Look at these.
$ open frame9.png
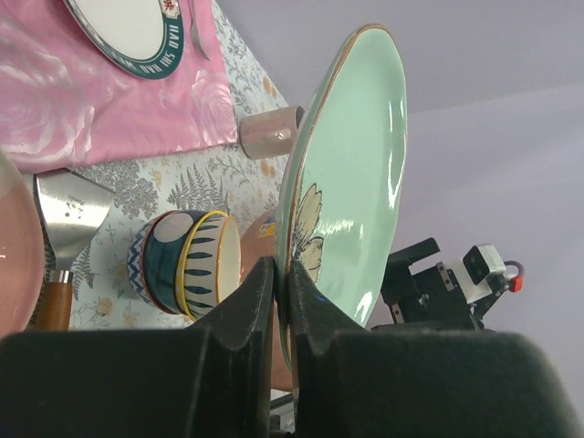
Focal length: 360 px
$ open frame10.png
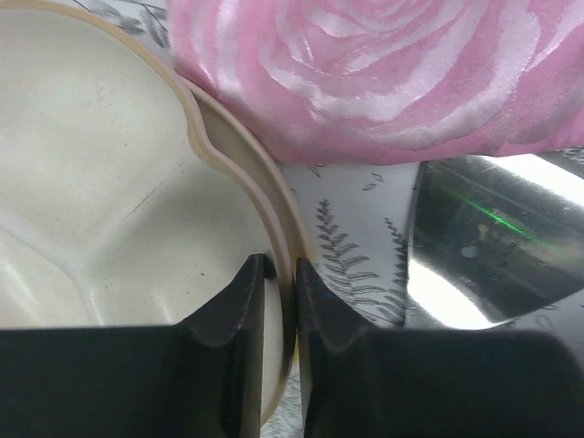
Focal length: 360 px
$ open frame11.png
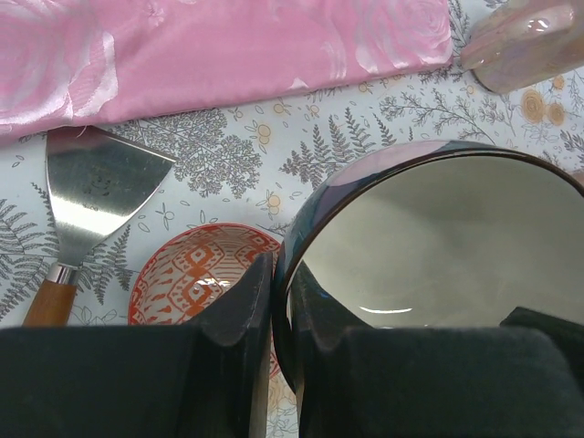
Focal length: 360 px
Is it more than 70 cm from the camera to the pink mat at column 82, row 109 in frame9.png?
Nope.

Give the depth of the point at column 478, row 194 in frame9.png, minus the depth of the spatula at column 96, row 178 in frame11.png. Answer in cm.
60.6 cm.

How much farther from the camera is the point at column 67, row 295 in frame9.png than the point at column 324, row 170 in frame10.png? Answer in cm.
15.9 cm.

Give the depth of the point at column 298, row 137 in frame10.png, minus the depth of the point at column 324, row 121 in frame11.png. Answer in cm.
-18.8 cm.

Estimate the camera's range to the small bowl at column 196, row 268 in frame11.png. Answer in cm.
Approximately 27.1 cm.

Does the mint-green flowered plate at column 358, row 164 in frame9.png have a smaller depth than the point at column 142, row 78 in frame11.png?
Yep.

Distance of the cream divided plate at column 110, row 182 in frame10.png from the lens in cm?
Approximately 17.2 cm.

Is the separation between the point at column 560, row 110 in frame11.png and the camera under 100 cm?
Yep.

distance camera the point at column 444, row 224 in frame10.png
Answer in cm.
Approximately 14.4 cm.

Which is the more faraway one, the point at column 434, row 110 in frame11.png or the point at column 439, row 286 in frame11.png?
The point at column 434, row 110 in frame11.png.

